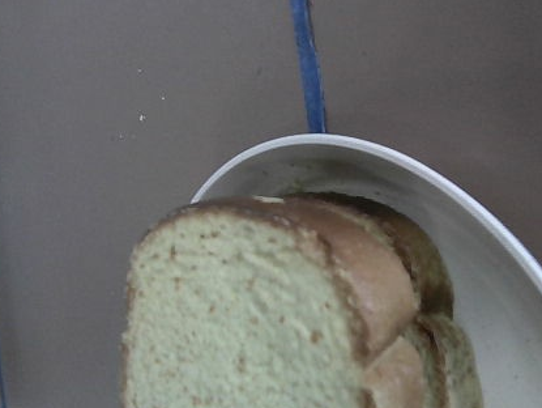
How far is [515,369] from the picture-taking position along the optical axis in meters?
0.177

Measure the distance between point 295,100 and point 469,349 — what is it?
0.379 ft

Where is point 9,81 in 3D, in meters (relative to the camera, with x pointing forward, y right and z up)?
(0.456, -0.191, 0.090)

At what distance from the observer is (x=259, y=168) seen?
0.727 ft

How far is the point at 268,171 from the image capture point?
22.1cm

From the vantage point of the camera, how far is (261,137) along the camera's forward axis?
258 millimetres

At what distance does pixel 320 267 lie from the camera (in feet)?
0.450

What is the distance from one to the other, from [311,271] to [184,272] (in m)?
0.046

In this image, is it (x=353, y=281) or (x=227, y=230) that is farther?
(x=227, y=230)

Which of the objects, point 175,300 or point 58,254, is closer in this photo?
point 175,300

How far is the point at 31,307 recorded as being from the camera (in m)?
0.466

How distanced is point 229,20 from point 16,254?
300mm

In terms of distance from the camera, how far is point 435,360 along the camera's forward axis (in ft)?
0.573

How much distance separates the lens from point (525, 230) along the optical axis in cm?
17.5

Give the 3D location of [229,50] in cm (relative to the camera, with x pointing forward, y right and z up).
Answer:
(26.8, -1.8, 6.8)

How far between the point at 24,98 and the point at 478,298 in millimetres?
364

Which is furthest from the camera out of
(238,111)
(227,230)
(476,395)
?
(238,111)

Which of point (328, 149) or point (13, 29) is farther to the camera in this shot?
point (13, 29)

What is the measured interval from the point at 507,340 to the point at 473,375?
0.016m

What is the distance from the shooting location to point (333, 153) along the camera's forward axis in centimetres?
19.7

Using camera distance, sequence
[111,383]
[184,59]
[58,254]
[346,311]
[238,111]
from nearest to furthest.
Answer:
[346,311] < [238,111] < [184,59] < [111,383] < [58,254]

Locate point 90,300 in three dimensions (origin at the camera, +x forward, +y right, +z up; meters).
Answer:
(0.393, -0.113, -0.061)

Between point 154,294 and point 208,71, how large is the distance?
0.133 metres
